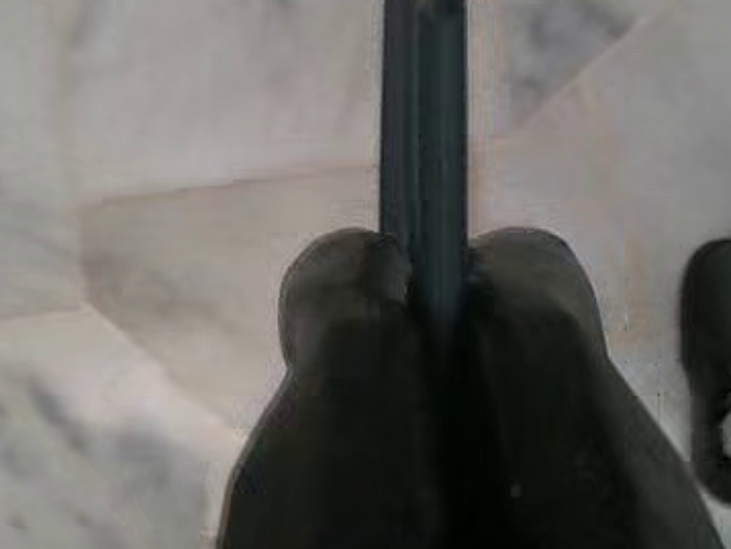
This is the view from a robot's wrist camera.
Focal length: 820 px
Query: distance camera point (x=413, y=211)
In cm, please.
Result: 8.7 centimeters
Query: Would you say point (x=652, y=47) sits under 85 centimeters away from the camera?
Result: yes
Query: Camera-to-point (x=66, y=417) range? In cm, please.
Result: 69.3 centimeters
